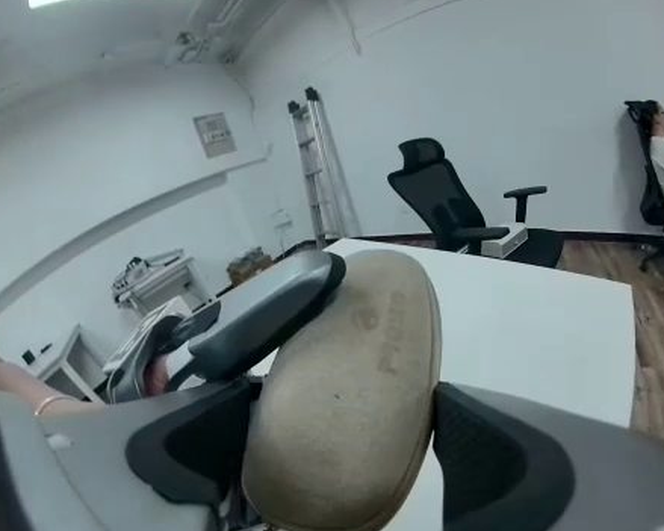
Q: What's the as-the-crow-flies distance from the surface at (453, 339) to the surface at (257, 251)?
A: approx 272.9 centimeters
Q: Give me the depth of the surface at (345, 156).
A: It's roughly 229.9 centimeters from the lens.
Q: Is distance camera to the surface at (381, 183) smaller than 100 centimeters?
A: no
